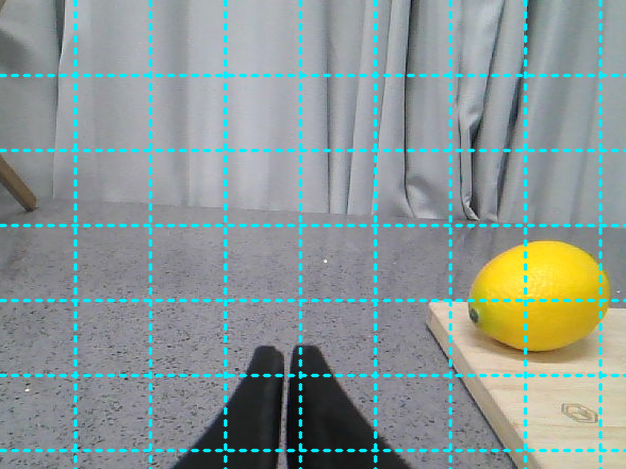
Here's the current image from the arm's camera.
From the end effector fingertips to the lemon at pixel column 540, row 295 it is 237 mm.
